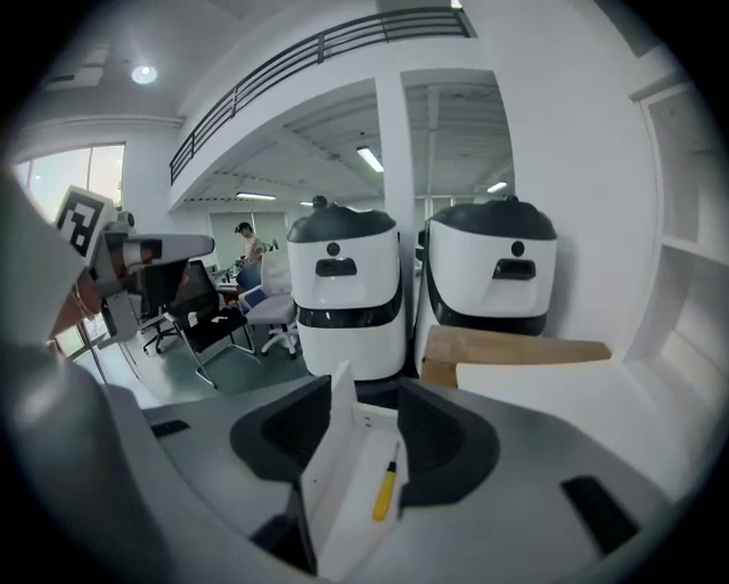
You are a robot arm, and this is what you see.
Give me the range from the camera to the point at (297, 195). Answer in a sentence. The range from the camera to the point at (297, 195) is 4.62 metres.
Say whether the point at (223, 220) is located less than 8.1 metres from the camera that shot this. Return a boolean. True
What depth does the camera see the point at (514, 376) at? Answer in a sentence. The point at (514, 376) appears at a camera distance of 0.20 metres.
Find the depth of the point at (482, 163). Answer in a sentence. The estimated depth of the point at (482, 163) from the camera is 2.92 metres.
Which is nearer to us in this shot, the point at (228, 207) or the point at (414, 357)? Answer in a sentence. Of the two, the point at (228, 207) and the point at (414, 357), the one nearest the camera is the point at (414, 357).
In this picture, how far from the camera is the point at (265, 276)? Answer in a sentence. The distance from the camera to the point at (265, 276) is 1.56 metres.
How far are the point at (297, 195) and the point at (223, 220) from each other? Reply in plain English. Straight-line distance, the point at (297, 195) to the point at (223, 220): 2.34 metres.
